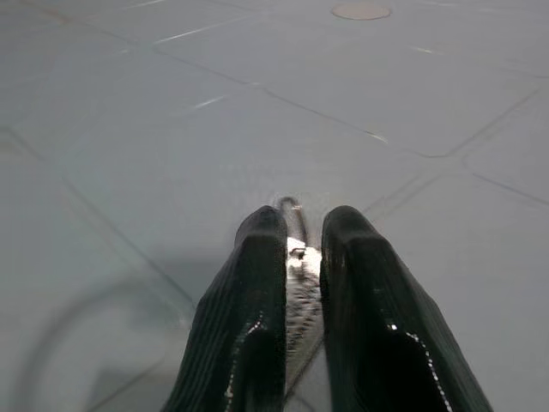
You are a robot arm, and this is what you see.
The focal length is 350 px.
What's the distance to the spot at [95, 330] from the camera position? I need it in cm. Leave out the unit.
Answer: 9.1
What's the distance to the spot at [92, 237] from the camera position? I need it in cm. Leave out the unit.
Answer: 12.0
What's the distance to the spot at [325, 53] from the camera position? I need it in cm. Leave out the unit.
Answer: 23.8
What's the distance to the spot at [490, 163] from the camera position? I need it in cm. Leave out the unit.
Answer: 14.9
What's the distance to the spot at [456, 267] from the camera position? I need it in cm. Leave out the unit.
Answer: 10.9
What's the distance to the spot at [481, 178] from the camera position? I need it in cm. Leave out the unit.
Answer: 14.2
